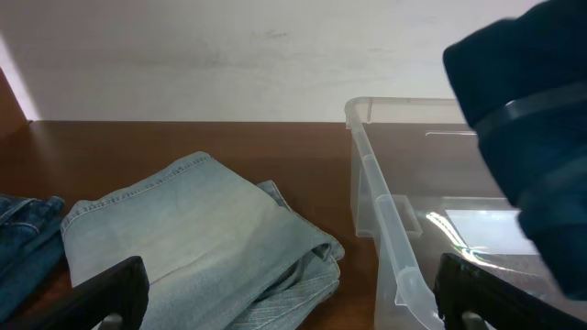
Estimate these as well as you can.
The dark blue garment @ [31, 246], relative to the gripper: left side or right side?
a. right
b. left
b.
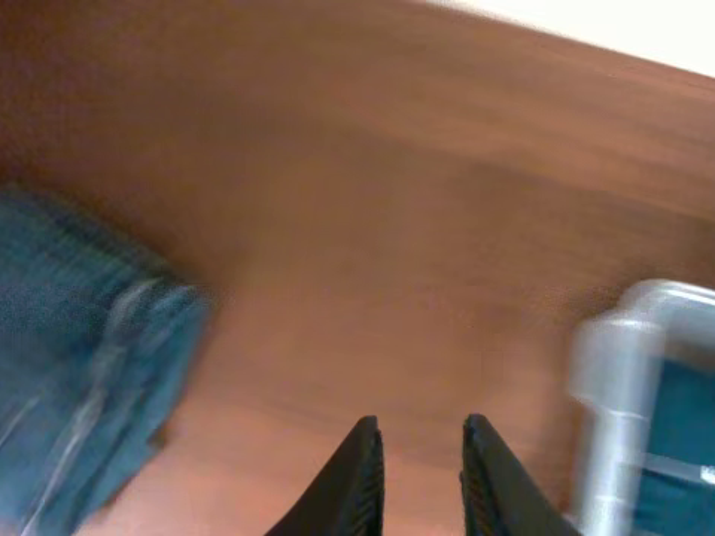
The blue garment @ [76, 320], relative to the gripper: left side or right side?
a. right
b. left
b.
